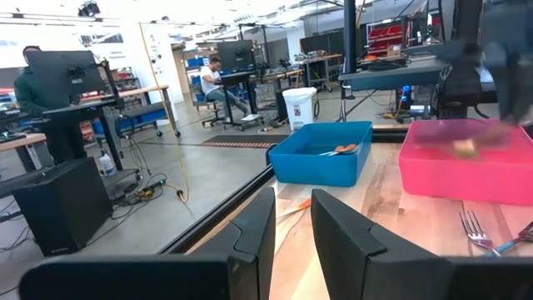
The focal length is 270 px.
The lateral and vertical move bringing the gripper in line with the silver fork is 25.9 cm right and 16.1 cm down.
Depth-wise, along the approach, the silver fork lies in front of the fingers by 19.7 cm.
